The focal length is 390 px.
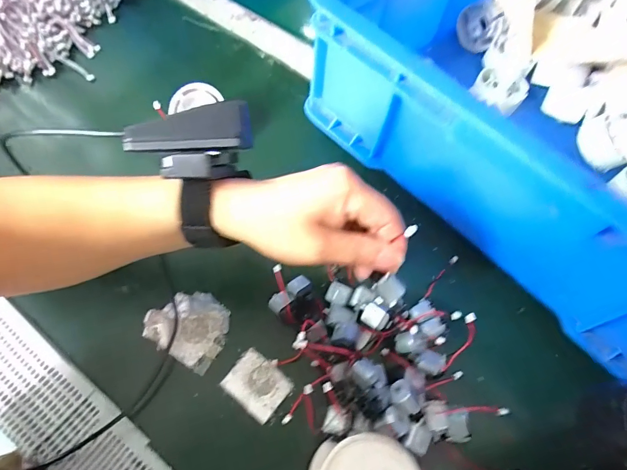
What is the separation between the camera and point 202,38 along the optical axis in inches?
18.74

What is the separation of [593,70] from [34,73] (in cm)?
60.7

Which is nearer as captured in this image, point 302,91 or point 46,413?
point 46,413

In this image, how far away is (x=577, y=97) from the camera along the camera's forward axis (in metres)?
0.429

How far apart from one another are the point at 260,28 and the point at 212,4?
0.256 feet

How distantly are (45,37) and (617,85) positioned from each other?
624mm

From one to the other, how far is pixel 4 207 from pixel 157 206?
3.91 inches

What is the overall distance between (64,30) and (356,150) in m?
0.370

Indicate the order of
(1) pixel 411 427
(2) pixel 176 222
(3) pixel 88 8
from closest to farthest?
(2) pixel 176 222, (1) pixel 411 427, (3) pixel 88 8

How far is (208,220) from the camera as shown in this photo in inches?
9.38

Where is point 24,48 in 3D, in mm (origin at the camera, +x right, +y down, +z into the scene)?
(-316, -204, 422)

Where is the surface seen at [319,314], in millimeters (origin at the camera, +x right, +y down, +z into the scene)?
(5, 64, 311)

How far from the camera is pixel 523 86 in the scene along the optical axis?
1.405 ft

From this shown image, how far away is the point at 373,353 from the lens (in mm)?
310

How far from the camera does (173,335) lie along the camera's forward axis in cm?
31.4

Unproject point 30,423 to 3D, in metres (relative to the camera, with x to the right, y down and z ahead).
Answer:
(-0.206, 0.138, 0.281)

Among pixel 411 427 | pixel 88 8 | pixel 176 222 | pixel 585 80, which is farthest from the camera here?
pixel 88 8

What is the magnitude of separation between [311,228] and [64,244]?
163 mm

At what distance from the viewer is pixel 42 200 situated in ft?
0.823

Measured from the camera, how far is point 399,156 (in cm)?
34.8

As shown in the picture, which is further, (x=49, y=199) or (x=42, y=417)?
(x=42, y=417)

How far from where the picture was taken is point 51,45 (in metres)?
0.429

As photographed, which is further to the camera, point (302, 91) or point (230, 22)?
point (230, 22)
